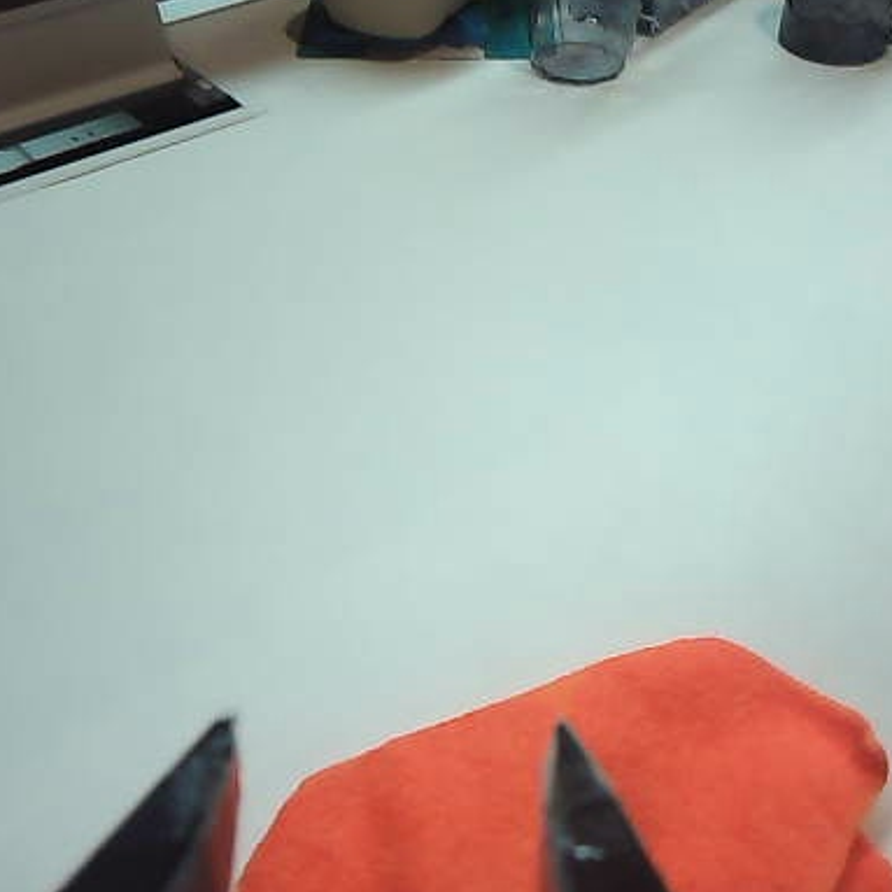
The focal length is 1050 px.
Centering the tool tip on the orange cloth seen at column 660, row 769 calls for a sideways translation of 0.057 m to the right.
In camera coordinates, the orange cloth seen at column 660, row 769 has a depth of 0.309 m.
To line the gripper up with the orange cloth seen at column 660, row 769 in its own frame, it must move 0.179 m down.
